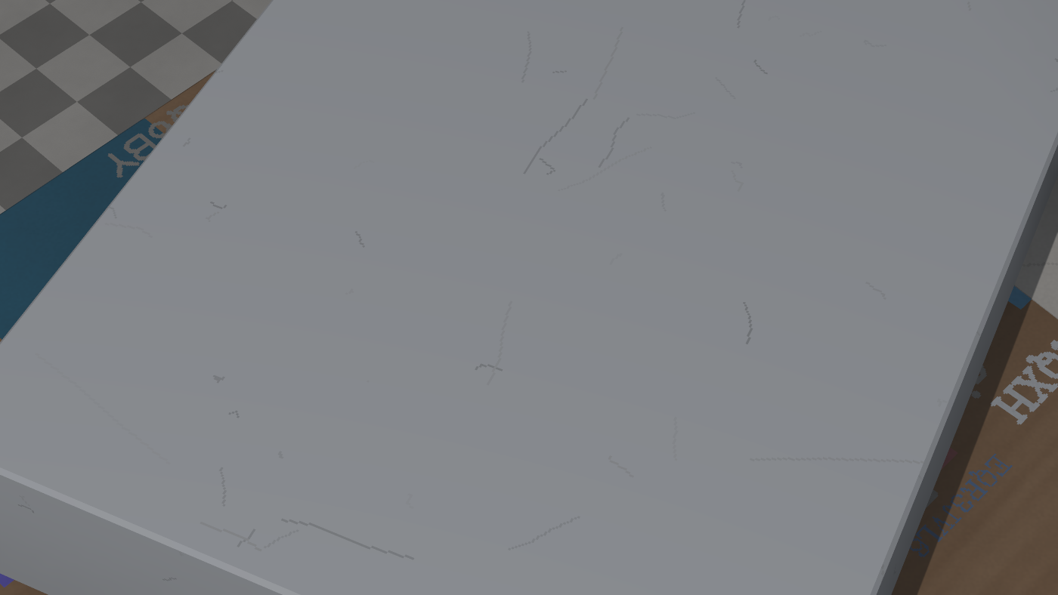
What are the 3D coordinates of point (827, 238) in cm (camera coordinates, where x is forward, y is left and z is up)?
(33.1, -5.2, 1.0)

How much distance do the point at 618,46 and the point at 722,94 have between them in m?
0.023

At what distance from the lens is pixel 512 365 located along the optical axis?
315 millimetres

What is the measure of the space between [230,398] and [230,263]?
0.094ft

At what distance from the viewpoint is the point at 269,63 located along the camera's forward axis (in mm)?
359

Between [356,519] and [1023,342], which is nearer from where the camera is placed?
[356,519]

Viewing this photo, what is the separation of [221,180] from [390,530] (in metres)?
0.080

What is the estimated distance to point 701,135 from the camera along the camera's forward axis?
34.6cm

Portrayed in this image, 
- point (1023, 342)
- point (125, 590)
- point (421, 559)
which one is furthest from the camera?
point (1023, 342)

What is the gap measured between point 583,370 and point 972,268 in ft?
0.231

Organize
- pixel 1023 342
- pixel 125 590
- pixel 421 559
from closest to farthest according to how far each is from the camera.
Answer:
pixel 421 559
pixel 125 590
pixel 1023 342

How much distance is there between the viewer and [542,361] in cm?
31.5

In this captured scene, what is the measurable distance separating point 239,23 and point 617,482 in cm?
133.2

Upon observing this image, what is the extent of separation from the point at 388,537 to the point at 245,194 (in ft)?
0.251

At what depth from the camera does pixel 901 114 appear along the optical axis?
349 millimetres

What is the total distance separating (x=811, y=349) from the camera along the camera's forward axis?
0.316m

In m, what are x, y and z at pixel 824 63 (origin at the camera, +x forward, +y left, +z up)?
(0.357, -0.056, 0.044)

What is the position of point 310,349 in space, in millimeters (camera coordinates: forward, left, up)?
(317, 36, -9)

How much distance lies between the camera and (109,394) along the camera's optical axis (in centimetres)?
31.2

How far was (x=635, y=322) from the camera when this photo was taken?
32.0 cm

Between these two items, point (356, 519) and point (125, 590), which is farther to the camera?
point (125, 590)

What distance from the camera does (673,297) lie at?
0.323 m
